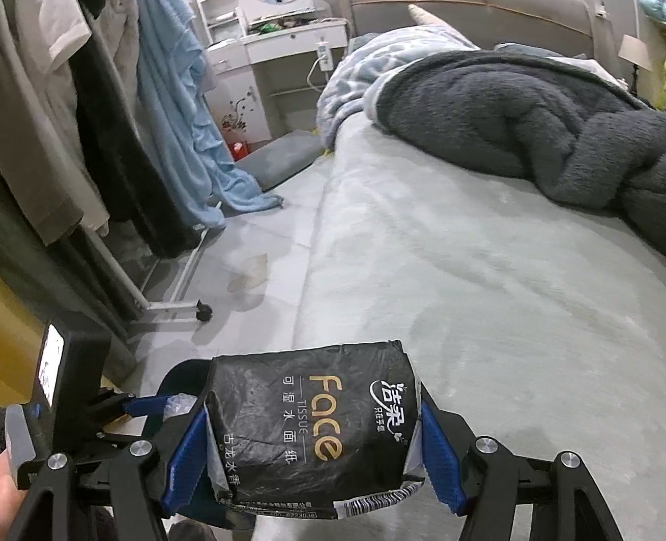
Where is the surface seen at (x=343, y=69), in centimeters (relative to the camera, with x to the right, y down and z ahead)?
(4.3, -65.7, 86.8)

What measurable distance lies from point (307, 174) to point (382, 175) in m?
1.057

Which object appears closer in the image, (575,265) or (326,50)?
(575,265)

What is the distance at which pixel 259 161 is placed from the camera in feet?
4.515

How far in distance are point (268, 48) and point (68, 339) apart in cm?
158.4

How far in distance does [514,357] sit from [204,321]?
83.7 cm

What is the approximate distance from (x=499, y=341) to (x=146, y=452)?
0.711 ft

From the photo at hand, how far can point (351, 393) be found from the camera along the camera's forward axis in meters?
0.096

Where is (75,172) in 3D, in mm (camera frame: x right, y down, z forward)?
(-461, -196, 406)

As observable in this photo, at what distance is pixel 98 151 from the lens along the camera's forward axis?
0.436 metres

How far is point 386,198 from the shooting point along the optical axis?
1.152ft

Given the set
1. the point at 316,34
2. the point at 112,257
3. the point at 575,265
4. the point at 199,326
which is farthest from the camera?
the point at 316,34

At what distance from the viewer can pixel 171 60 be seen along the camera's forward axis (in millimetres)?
714

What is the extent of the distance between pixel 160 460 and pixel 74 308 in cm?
74.7

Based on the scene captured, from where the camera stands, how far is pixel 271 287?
35.98 inches

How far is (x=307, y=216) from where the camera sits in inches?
45.05

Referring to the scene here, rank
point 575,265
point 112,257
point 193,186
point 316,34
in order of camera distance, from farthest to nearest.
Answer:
point 316,34 → point 193,186 → point 112,257 → point 575,265

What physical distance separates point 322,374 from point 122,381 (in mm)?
923

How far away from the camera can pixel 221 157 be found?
4.022 ft

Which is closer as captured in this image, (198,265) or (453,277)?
(453,277)

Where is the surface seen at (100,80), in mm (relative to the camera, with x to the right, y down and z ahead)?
(-400, -358, 362)

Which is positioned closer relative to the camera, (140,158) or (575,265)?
(575,265)

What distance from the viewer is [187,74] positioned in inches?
31.44
